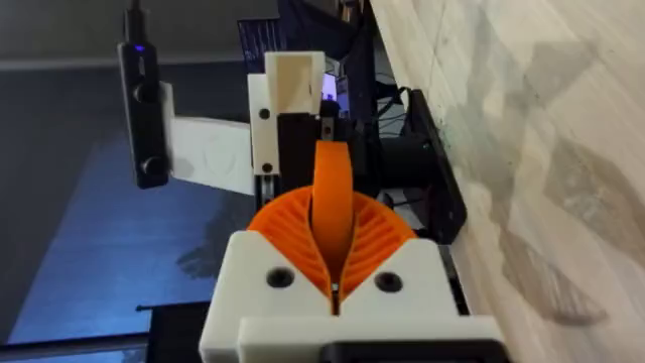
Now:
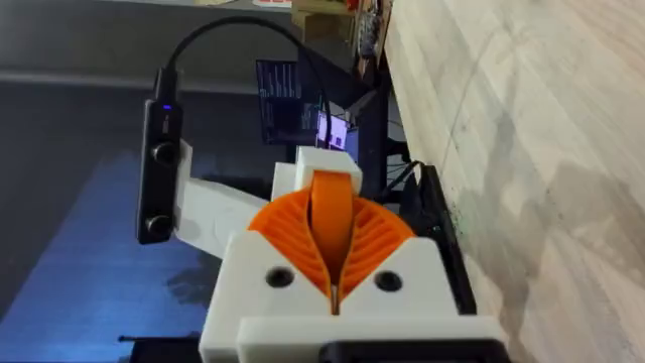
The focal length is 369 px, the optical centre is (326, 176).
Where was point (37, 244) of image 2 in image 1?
[44, 230]
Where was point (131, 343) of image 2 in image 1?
[149, 312]
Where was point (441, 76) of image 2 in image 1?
out of view
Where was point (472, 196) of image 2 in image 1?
[457, 108]
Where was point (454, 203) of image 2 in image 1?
[441, 119]
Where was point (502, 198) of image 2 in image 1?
[484, 98]
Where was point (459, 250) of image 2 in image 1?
[448, 164]
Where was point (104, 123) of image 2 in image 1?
[92, 105]
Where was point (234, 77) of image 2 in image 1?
[217, 45]
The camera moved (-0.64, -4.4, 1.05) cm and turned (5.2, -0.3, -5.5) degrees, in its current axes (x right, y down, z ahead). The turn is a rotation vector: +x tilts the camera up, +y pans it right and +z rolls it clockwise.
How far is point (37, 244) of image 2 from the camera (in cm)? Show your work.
In image 1: (44, 230)
Lens distortion: small
Corrected for the turn = (44, 230) rotated by (-5.2, 0.3, 5.5) degrees = (38, 237)
Disparity in y = 237 - 244 = -7 px, too small to triangulate
Depth by eye: about 219.4 cm
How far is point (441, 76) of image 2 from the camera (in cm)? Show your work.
In image 1: out of view, so can't triangulate
Depth by eye: about 47.3 cm
